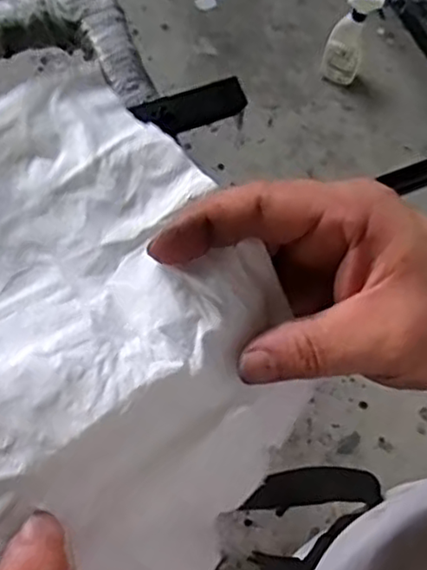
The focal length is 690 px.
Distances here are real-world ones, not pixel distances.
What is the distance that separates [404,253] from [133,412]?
0.122 meters

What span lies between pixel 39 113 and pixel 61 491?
0.518 ft

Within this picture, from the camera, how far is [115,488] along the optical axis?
26.8 cm

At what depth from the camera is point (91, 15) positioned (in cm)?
87.6

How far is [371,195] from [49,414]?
0.149 meters

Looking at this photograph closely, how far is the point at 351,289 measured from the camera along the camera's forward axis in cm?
27.9

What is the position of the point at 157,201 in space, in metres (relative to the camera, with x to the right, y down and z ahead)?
(-0.024, -0.034, 0.297)

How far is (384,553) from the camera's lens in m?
0.382

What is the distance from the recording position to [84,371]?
25.9cm

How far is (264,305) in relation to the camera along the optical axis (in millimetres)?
295

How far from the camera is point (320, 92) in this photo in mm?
1792

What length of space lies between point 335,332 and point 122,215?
0.101 meters

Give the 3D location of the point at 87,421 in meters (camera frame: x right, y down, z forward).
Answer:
(-0.047, 0.052, 0.252)

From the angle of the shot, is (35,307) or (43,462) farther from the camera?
(35,307)

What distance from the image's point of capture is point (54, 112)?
30.3 cm

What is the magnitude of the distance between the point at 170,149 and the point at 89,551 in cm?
17.0

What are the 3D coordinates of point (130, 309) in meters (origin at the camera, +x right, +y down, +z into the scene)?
(-0.034, 0.011, 0.280)

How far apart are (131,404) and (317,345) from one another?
0.253 feet

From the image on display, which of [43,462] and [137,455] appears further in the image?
[137,455]

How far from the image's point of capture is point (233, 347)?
0.936 feet
